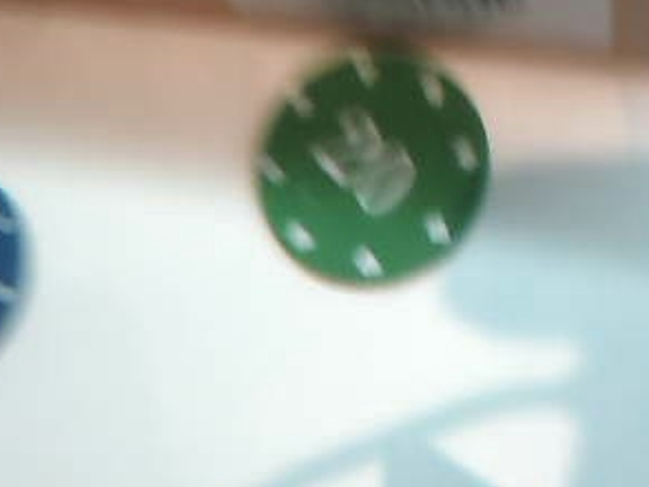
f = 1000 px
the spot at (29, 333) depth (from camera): 172 mm.
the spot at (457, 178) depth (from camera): 151 mm.
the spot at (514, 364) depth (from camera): 148 mm.
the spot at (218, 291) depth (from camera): 162 mm.
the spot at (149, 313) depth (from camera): 165 mm.
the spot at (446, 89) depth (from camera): 153 mm.
